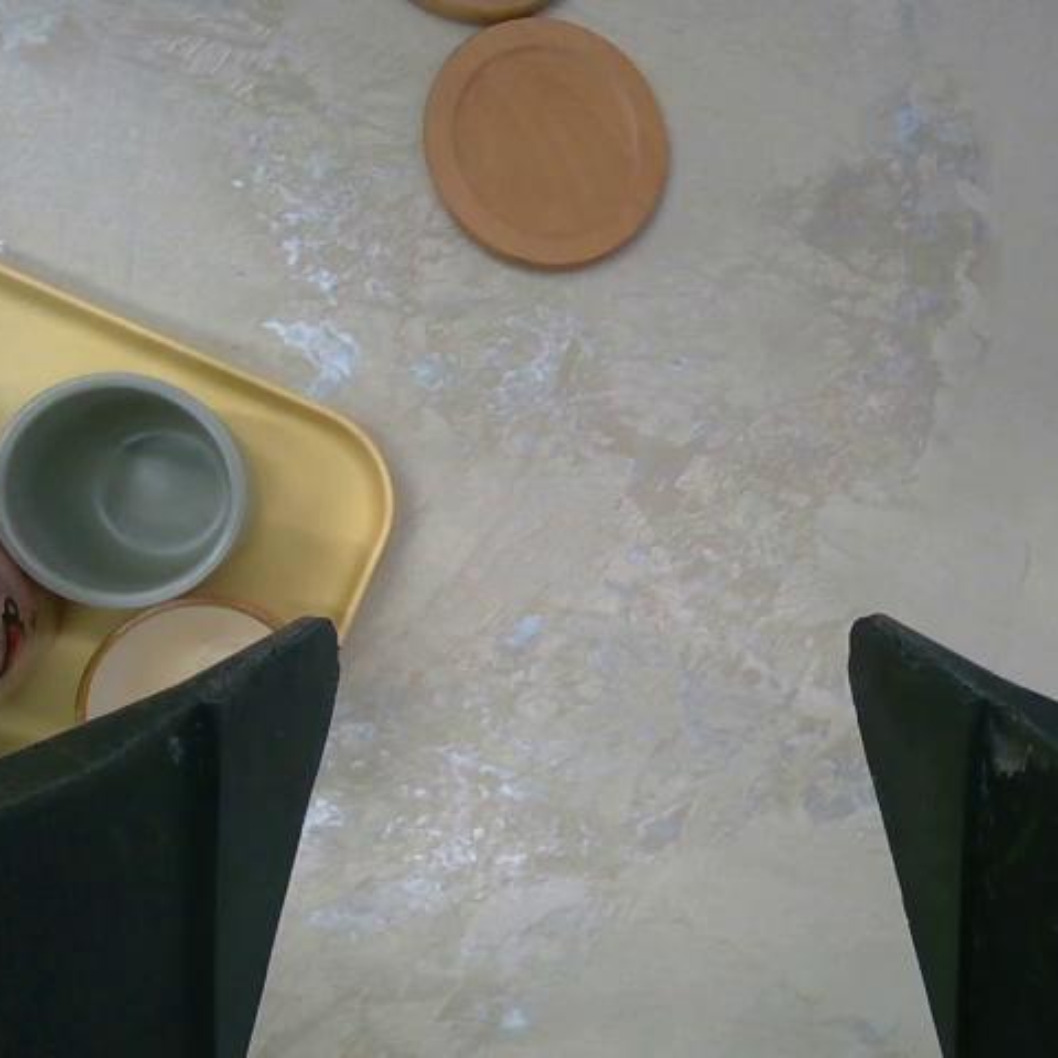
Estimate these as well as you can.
Assuming grippers parked at each side edge of the image and the closer one picks things up, will the left gripper pick up the small grey mug at 115,490?
a. yes b. no
a.
Was the camera aimed too far right to have the small grey mug at 115,490 centred?
a. yes b. no
a.
